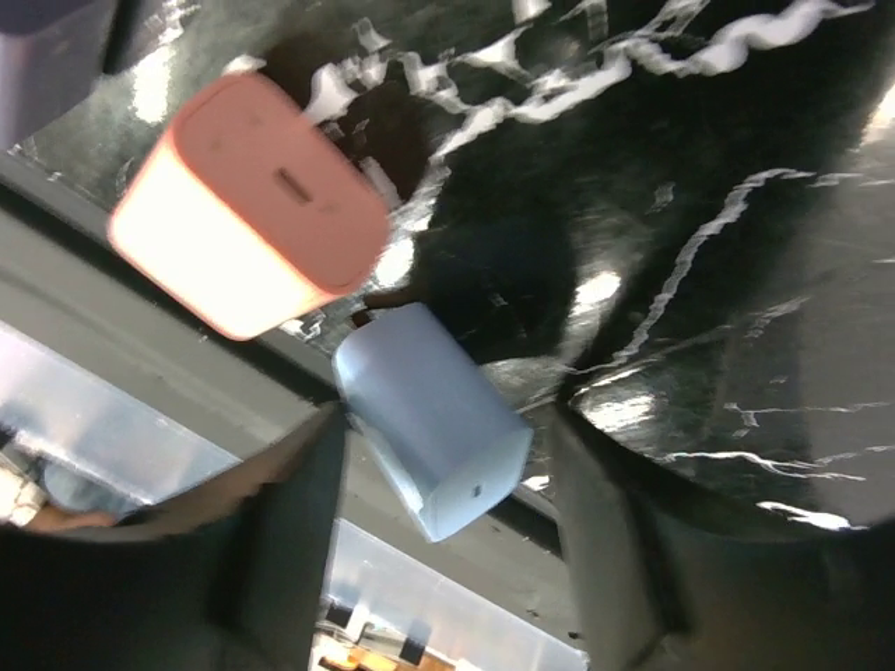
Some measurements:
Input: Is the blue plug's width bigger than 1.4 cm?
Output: yep
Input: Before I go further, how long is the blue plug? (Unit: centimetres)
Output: Around 5.9 cm long.
